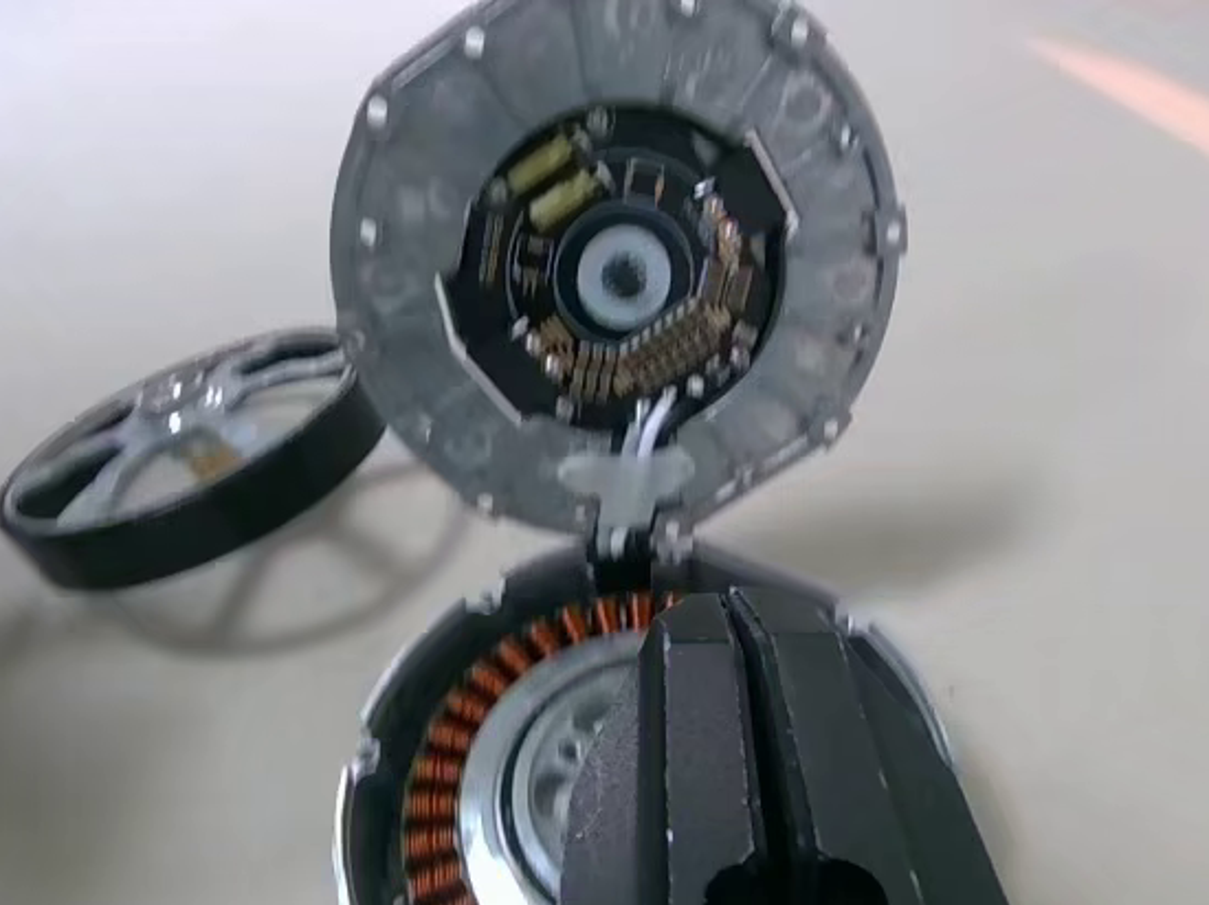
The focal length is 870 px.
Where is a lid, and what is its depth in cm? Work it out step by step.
Position in the image: (620, 225)
Endpoints: (333, 276), (895, 276)
Apparent size = 895 − 333 = 562 px
Actual size ≈ 9.2 cm
Depth = focal length × actual size / apparent size = 870 × 9.2 / 562 = 14.2 cm
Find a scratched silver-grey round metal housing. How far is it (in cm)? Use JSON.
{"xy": [748, 66], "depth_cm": 12.8}
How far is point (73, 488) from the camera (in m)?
0.200
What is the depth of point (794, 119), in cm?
13.3
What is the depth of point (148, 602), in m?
0.203
